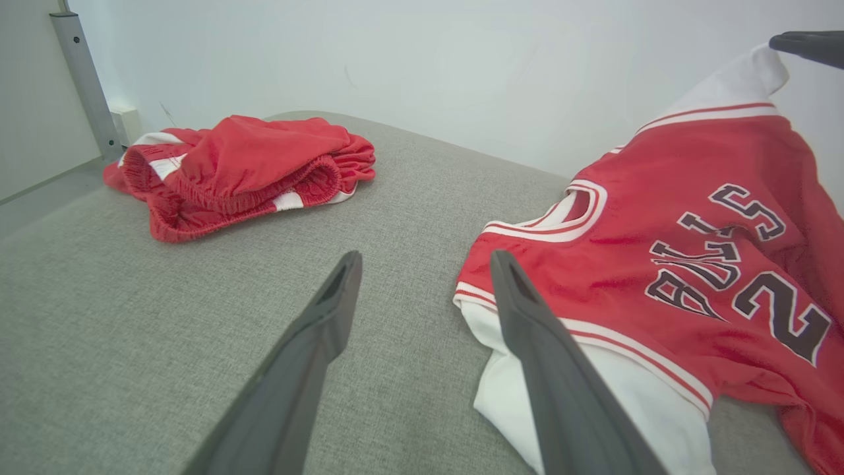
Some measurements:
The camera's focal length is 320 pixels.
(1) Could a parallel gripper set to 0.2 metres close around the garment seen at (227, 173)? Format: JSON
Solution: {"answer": true}
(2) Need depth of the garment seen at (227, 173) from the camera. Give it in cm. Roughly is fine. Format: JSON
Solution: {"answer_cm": 21}
